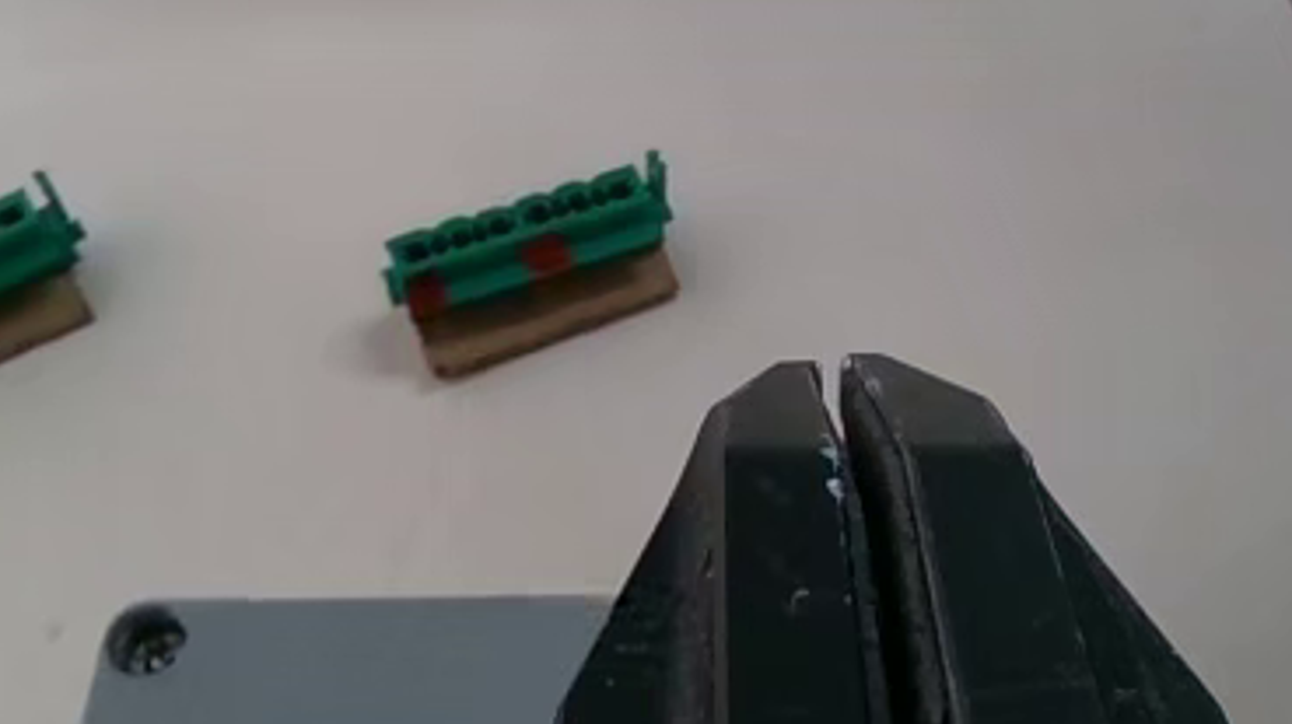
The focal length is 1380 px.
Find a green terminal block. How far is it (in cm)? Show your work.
Pixel: (607, 218)
Endpoints: (391, 286), (667, 195)
Size in pixels = sqrt((667 - 391)**2 + (286 - 195)**2) = 291 px
Physical size ~ 4.4 cm
Distance from the camera = focal length * physical size / size in pixels = 1380 * 4.4 / 291 = 20.9 cm
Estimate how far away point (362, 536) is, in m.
0.20
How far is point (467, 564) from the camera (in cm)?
19.2
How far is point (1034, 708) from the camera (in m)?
0.06
